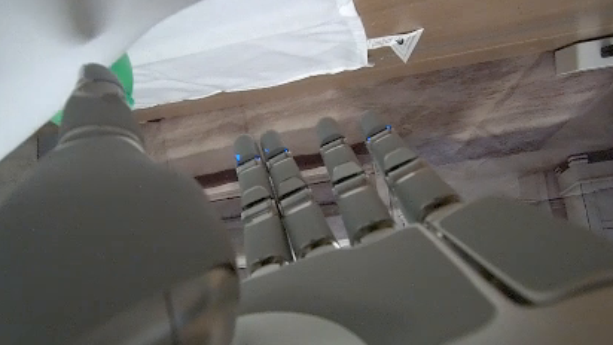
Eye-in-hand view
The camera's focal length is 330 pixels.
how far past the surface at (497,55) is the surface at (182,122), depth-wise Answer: 18.7 cm
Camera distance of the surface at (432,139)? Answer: 75.0 cm
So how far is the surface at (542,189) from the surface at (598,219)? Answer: 10.7 cm
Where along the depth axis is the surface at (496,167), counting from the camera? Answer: 72.8 cm
